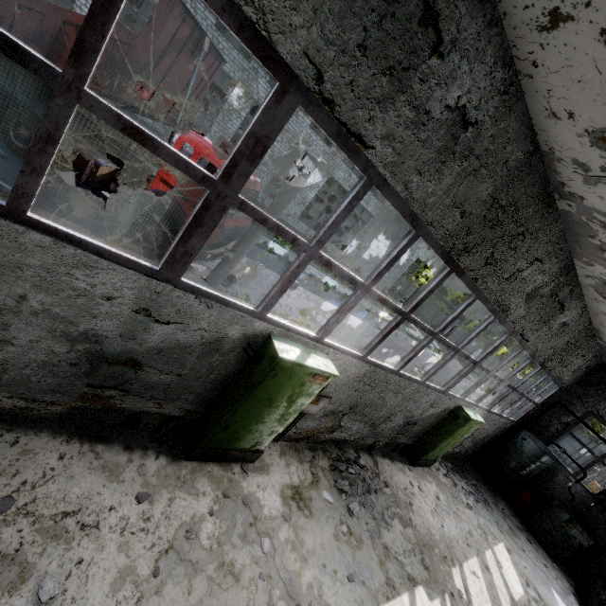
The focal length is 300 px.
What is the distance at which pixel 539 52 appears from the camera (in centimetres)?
310

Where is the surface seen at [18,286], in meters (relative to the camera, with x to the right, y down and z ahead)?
(-2.75, -0.16, 2.93)

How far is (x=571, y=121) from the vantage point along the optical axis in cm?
354

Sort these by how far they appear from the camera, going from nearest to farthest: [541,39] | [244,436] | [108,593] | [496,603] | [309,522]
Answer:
1. [541,39]
2. [108,593]
3. [244,436]
4. [309,522]
5. [496,603]

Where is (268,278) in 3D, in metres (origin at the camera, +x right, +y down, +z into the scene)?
(-1.74, -1.22, 15.26)

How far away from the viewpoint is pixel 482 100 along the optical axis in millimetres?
3553

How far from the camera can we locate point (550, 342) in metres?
9.09

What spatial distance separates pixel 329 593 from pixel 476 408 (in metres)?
7.84

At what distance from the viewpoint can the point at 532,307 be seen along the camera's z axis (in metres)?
7.25

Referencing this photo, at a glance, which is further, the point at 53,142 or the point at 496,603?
the point at 496,603

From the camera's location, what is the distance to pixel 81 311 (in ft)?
10.8

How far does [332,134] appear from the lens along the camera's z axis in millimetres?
3201

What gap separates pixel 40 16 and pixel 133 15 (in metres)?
33.4

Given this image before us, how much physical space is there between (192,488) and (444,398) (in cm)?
701

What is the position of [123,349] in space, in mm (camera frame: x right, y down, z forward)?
(-2246, 587, 3793)

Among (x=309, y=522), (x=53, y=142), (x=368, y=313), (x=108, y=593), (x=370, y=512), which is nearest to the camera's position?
(x=53, y=142)

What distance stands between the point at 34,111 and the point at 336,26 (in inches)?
384

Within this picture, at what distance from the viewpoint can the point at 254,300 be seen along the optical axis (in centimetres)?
1195

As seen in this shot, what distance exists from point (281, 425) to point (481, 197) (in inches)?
192

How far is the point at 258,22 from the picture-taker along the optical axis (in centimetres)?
243

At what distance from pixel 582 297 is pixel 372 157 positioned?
26.7 ft

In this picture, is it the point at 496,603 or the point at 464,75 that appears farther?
the point at 496,603

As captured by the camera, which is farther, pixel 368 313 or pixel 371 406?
pixel 368 313
